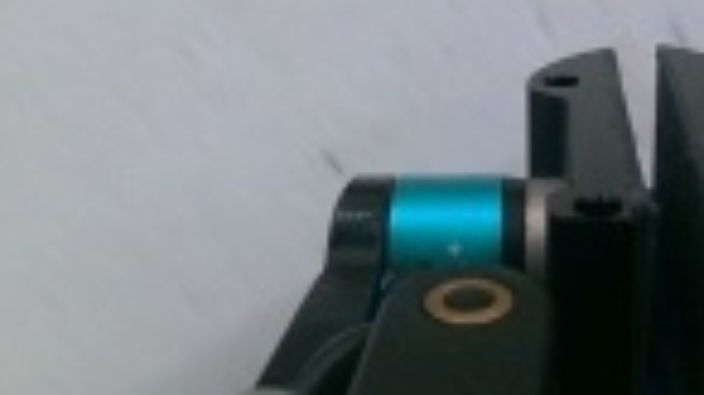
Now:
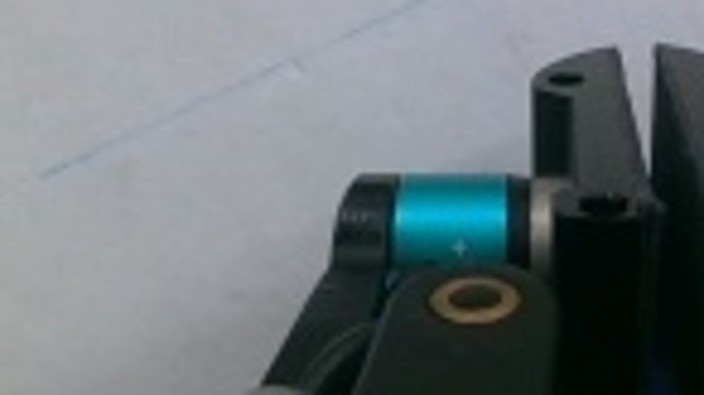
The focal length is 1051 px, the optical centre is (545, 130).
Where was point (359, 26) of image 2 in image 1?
out of view
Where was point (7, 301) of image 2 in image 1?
out of view
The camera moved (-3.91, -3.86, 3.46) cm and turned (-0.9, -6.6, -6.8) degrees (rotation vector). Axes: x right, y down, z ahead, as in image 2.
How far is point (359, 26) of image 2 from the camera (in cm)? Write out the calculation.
Same point in image 1: out of view, so can't triangulate
Estimated depth ~ 13.9 cm
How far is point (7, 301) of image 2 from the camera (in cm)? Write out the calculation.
Same point in image 1: out of view, so can't triangulate
Estimated depth ~ 11.8 cm
